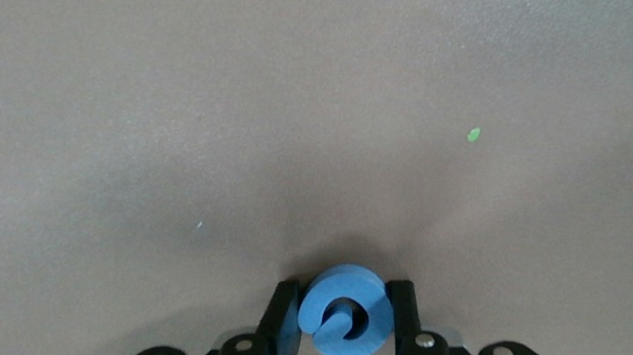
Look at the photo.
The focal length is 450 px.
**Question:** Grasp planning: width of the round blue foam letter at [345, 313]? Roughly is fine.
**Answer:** about 3 centimetres

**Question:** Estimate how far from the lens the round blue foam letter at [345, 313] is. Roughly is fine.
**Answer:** about 15 centimetres

